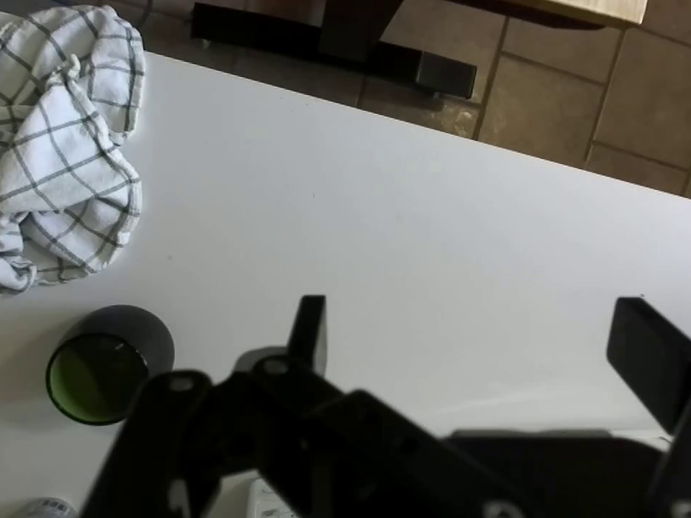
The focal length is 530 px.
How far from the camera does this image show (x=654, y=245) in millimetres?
626

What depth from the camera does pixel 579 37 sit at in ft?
3.983

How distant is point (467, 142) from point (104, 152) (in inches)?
14.90

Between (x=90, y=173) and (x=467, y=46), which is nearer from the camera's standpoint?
(x=90, y=173)

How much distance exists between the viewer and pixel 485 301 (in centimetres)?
60.9

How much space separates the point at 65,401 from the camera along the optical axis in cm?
47.6

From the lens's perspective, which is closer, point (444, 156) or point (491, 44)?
point (444, 156)

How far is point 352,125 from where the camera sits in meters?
0.568

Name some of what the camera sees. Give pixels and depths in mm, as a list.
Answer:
- checked cloth (50, 162): 513 mm

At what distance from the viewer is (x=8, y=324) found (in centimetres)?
56.2

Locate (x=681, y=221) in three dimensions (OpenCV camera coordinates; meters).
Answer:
(0.407, -0.045, 0.628)

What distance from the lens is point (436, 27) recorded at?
1.182 metres

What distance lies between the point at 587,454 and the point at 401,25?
48.12 inches

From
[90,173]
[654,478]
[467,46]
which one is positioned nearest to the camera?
[654,478]

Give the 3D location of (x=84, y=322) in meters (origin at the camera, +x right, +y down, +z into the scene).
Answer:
(-0.243, 0.060, 0.501)

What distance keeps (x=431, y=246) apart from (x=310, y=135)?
0.593 ft

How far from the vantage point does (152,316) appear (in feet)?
1.855

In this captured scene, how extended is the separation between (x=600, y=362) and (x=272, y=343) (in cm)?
39.6
